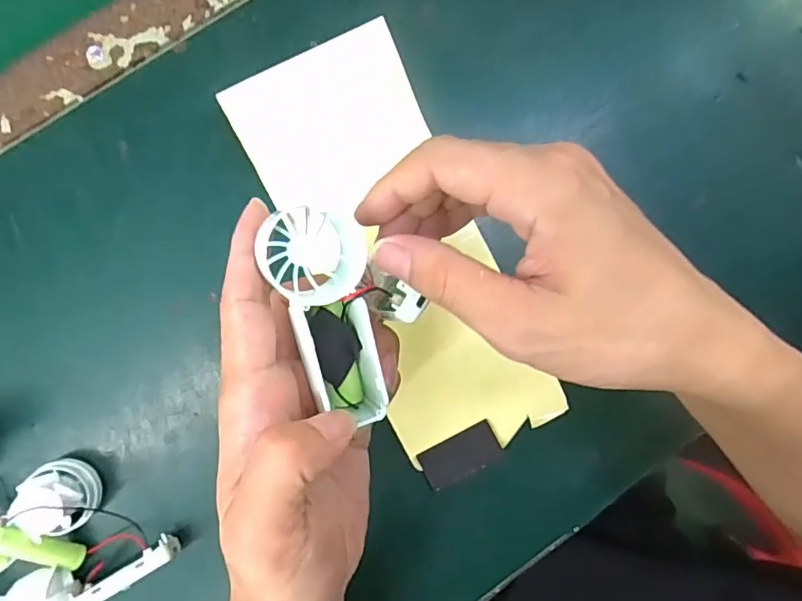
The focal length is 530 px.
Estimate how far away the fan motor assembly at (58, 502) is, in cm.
30.6
